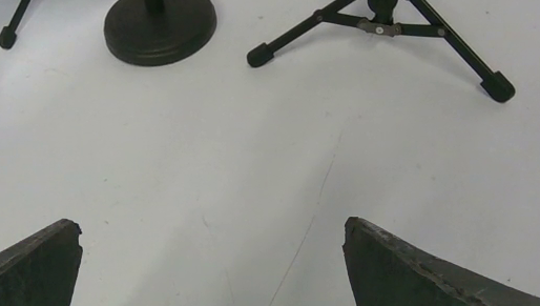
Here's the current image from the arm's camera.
What's the depth to the point at x=95, y=150?
A) 2080mm
B) 352mm
C) 1151mm
D) 637mm
=> B) 352mm
Is the point at x=42, y=185 nearer the camera than the point at x=136, y=282, or is it the reverse?
A) the point at x=42, y=185
B) the point at x=136, y=282
=> B) the point at x=136, y=282
How far from the camera would you say the point at x=303, y=169 is?
A) 511mm
B) 211mm
C) 329mm
D) 796mm
=> C) 329mm
